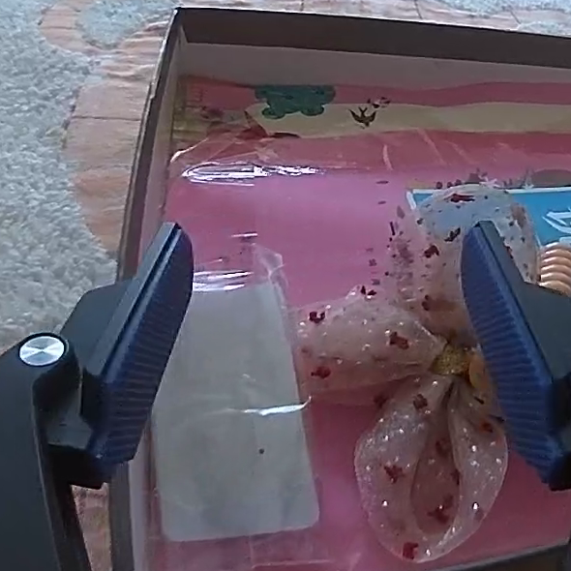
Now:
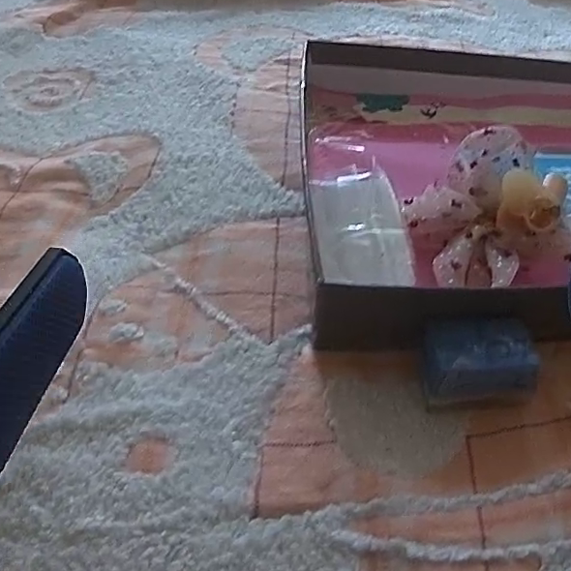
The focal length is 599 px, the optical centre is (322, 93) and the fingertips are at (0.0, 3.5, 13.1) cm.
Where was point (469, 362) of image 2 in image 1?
out of view
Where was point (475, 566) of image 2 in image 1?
out of view
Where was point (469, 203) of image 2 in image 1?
[422, 333]
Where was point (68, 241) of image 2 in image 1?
out of view
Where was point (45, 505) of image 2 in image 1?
out of view
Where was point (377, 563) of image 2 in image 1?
out of view
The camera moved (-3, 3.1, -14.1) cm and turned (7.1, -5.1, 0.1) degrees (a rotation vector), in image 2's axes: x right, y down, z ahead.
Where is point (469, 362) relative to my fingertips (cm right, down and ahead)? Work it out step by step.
Match in image 1: out of view, so can't triangulate
Depth by eye ≈ 19.8 cm
Right of the camera ≈ 5.4 cm
Down from the camera ≈ 9.8 cm
Offset = (right, down, depth) − fingertips = (5.4, 9.8, 19.8) − (0.0, 3.5, 13.1) = (5.4, 6.3, 6.7) cm
Between the fingers? no
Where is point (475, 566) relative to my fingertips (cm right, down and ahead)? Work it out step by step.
Match in image 1: out of view, so can't triangulate
Depth by eye ≈ 13.9 cm
Right of the camera ≈ 4.8 cm
Down from the camera ≈ 14.8 cm
Offset = (right, down, depth) − fingertips = (4.8, 14.8, 13.9) − (0.0, 3.5, 13.1) = (4.8, 11.3, 0.8) cm
Between the fingers? no
